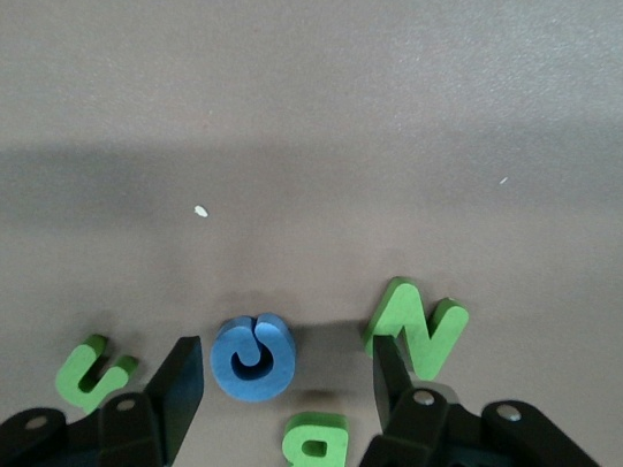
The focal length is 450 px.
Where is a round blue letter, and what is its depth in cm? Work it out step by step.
Location: (253, 357)
Opposite edges: (210, 357), (295, 357)
Span in the image = 295 - 210 = 85 px
Real span ~ 3.1 cm
Distance from the camera = focal length * real span / span in the image = 450 * 3.1 / 85 = 16.4 cm
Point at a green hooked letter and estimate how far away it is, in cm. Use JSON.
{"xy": [73, 379], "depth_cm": 16.4}
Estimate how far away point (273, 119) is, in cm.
15.7
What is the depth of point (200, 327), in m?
0.169
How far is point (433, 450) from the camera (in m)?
0.087
